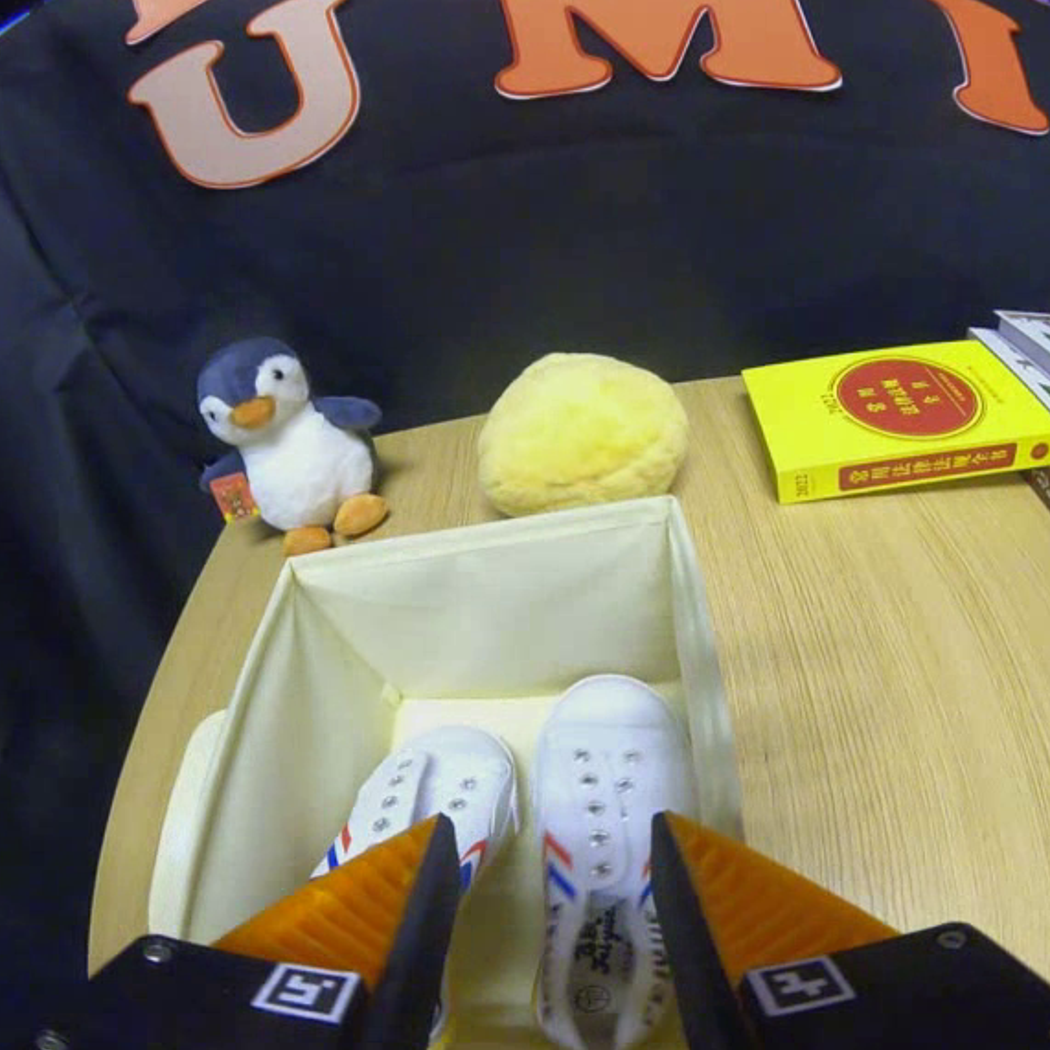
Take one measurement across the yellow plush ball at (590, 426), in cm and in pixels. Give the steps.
Actual span ≈ 15.4 cm
Endpoints: (479, 443), (684, 412)
Span in pixels = √((684 - 479)² + (443 - 412)²) = 207 px
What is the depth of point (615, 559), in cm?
26.7
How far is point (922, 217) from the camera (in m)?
0.455
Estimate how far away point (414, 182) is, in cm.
50.6
